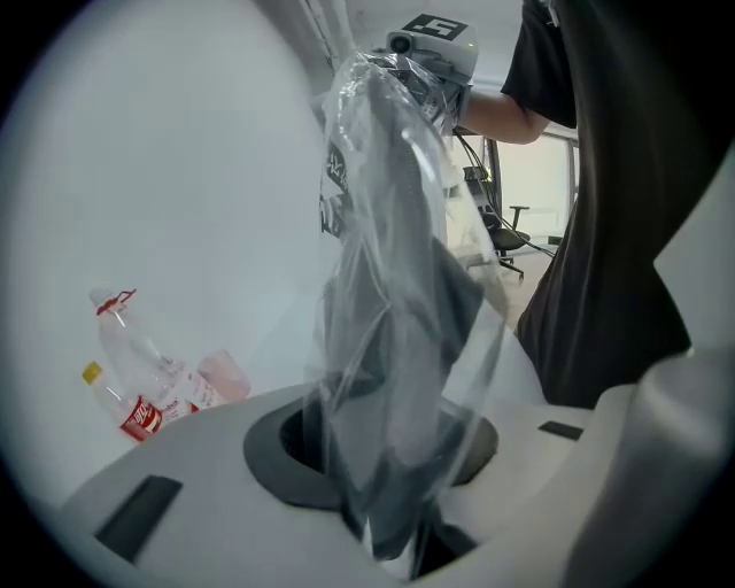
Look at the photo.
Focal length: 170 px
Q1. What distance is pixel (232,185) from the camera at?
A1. The camera is 35.4 centimetres from pixel (232,185).

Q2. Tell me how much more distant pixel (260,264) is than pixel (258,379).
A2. 14.0 centimetres behind.

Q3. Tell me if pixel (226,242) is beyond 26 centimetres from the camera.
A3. yes

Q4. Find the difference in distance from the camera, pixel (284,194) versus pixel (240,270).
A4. by 22.9 centimetres

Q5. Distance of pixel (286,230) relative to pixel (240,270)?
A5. I get 29.8 centimetres.

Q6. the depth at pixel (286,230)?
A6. 61.6 centimetres, roughly.

